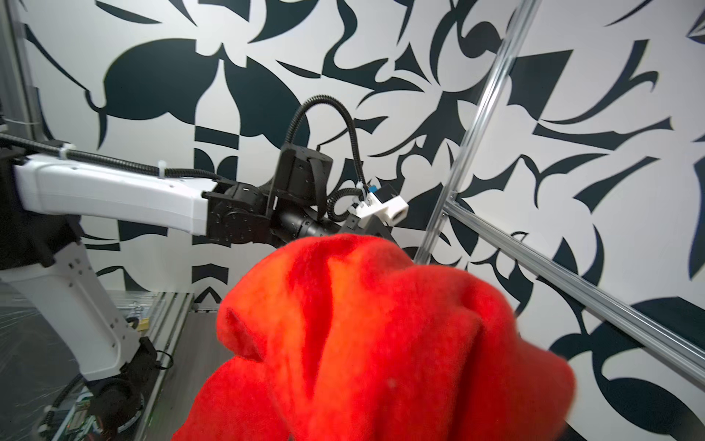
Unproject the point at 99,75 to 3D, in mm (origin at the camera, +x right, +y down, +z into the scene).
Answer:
(-476, -277, 495)

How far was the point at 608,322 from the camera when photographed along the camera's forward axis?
0.432m

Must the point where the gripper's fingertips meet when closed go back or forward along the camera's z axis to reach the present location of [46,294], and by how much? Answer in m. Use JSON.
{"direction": "forward", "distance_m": 0.222}

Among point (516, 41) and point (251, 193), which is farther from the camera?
point (516, 41)

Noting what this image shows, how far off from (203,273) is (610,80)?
3.330 ft

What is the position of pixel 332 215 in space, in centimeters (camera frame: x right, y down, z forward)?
(-0.7, -0.8, 33.7)

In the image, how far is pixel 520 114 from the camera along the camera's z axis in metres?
0.606

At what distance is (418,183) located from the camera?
2.512 feet

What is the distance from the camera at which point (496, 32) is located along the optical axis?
62.6cm

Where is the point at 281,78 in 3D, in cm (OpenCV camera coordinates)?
(-12.8, -30.9, 56.5)

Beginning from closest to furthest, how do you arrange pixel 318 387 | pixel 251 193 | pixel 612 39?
pixel 318 387
pixel 251 193
pixel 612 39

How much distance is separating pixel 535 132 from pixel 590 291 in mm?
340

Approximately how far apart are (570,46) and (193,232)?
78.4 cm

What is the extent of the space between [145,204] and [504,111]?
0.797 m

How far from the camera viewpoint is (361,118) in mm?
644

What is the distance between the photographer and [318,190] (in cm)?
31.0

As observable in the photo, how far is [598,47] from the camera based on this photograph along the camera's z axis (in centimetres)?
47.4

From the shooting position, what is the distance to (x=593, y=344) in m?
0.449

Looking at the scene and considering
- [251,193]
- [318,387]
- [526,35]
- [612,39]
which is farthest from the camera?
[526,35]

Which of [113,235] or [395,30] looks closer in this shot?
[395,30]

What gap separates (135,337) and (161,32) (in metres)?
0.536

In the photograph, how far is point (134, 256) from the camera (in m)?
0.662

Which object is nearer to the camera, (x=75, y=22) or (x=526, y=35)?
(x=75, y=22)

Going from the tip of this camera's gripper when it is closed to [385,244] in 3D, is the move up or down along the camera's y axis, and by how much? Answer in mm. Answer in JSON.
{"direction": "up", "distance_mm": 42}

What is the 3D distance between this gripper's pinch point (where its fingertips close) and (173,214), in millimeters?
290

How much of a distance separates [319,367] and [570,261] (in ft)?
2.058

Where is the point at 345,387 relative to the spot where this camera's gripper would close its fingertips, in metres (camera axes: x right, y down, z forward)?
(0.003, -0.010, -0.030)
